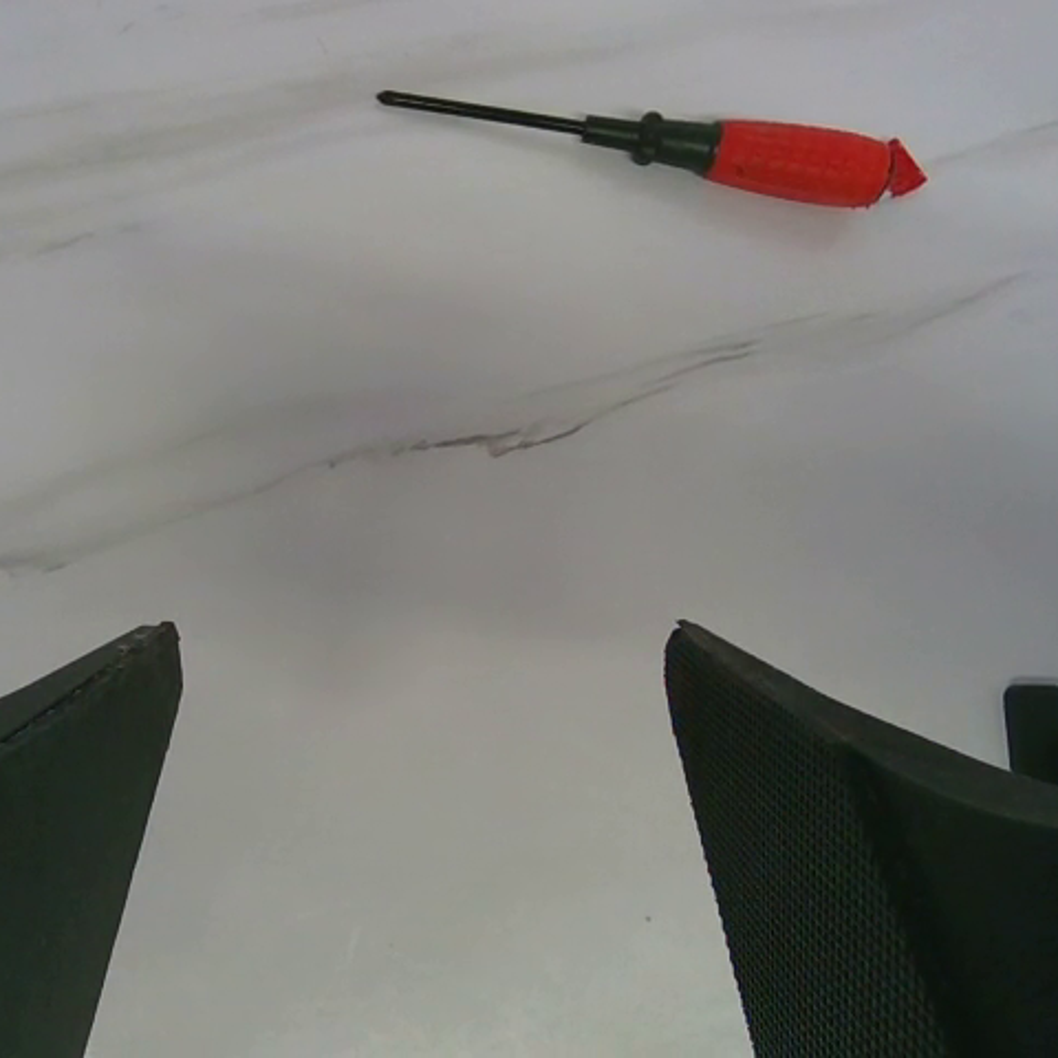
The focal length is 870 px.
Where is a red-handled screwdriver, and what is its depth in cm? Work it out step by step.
Position in the image: (805, 164)
Edge pixels: (380, 95), (922, 183)
Apparent span = sqrt((922 - 380)**2 + (183 - 95)**2) = 549 px
True span ~ 18.6 cm
Depth = focal length * true span / apparent span = 870 * 18.6 / 549 = 29.5 cm
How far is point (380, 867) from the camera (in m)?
0.236
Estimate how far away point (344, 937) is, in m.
0.232
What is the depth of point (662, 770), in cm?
24.8
